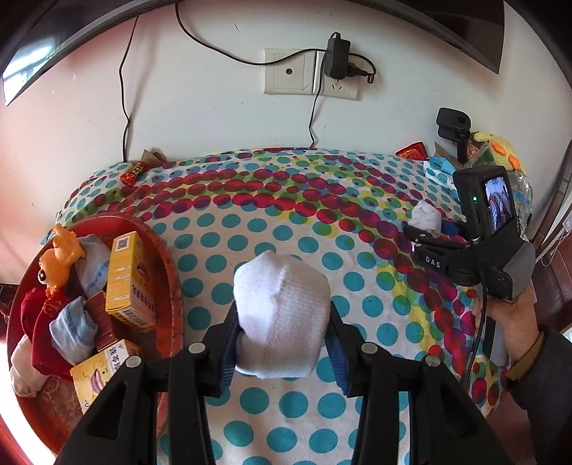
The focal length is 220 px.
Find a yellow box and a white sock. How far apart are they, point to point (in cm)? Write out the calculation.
Yellow box: at (129, 300), depth ≈ 14.3 cm
White sock: at (281, 296), depth ≈ 8.6 cm
Offset across the image ≈ 12.6 cm
Depth offset = 14.3 - 8.6 = 5.7 cm
Straight-line distance = sqrt(offset across the image^2 + depth offset^2) = sqrt(12.6^2 + 5.7^2) = 13.8 cm
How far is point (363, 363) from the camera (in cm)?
6.7
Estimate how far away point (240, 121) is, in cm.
33.8
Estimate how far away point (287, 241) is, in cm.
25.3
